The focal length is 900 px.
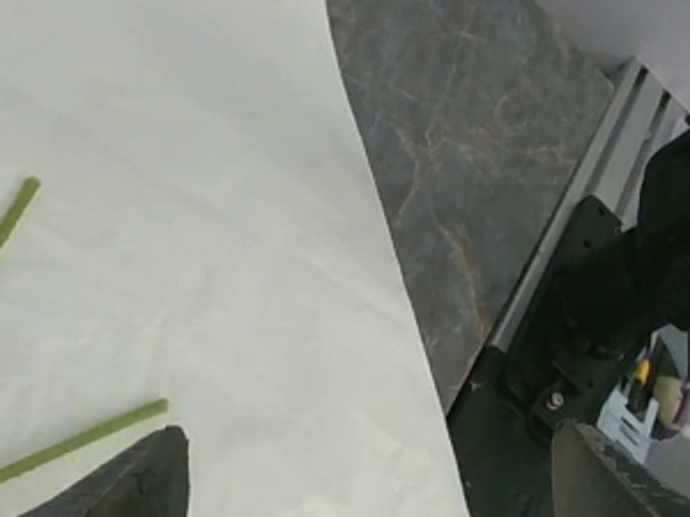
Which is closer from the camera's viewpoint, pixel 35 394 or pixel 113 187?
pixel 35 394

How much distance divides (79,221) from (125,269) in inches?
1.16

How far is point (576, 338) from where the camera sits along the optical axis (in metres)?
0.549

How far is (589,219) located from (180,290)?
12.66 inches

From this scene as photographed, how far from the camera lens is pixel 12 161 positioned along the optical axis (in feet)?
1.338

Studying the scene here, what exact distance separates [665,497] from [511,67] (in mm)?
597

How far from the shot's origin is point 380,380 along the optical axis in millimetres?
462

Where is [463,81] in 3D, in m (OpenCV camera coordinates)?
(0.082, -0.121, 0.631)

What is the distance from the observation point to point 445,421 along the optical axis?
1.549ft

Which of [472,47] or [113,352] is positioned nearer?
[113,352]

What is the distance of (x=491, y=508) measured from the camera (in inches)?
18.30

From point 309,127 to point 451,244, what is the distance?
0.363ft

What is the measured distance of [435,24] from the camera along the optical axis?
2.116ft

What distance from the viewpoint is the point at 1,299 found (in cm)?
37.4

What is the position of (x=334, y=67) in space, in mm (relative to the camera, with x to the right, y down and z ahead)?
(-6, -115, 558)

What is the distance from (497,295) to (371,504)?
0.179 m

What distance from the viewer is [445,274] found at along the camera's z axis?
532 millimetres

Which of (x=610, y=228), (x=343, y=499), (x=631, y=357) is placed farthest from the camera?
(x=610, y=228)

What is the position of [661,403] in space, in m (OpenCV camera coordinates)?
(0.212, 0.097, 0.588)

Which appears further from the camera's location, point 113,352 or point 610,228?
point 610,228

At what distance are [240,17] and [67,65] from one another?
0.396 feet

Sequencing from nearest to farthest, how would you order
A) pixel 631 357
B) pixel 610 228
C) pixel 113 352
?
pixel 113 352 → pixel 631 357 → pixel 610 228

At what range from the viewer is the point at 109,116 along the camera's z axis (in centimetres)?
44.9
